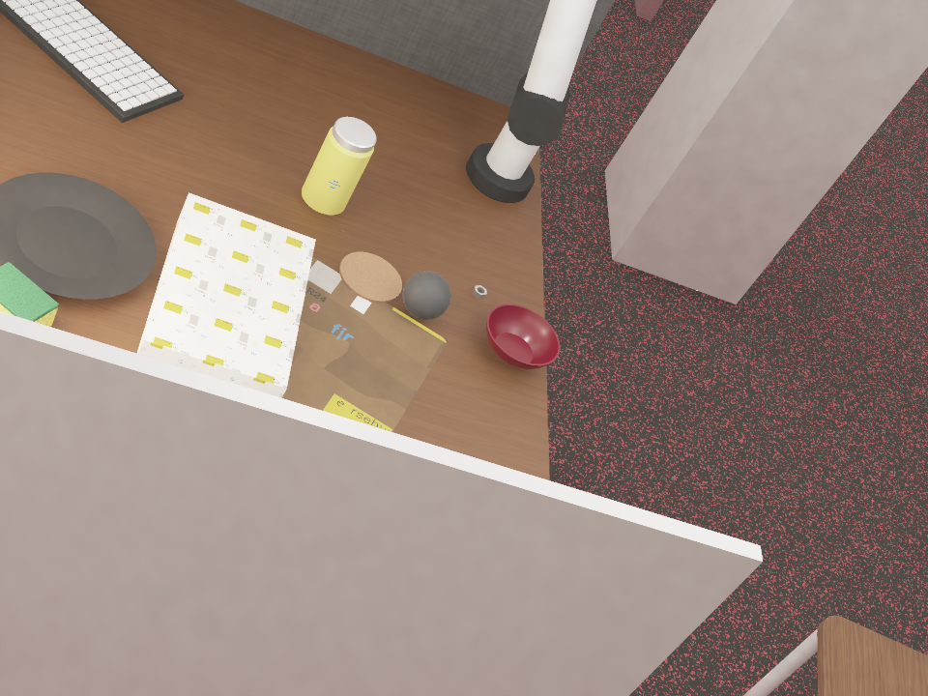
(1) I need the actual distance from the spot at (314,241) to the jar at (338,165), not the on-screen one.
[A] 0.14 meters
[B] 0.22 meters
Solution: [A]
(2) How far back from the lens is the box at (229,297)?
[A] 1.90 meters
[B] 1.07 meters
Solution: [A]
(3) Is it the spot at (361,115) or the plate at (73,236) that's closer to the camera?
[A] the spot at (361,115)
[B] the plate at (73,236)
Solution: [B]
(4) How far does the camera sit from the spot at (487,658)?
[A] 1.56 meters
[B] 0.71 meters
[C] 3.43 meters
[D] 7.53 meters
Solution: [A]
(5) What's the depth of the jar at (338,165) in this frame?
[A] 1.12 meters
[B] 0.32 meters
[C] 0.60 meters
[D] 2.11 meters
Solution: [D]
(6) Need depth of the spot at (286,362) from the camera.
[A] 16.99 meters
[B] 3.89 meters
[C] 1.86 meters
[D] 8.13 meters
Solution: [C]
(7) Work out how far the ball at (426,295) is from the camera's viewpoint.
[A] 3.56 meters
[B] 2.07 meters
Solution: [B]
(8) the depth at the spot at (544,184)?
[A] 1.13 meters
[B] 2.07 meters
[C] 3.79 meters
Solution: [C]
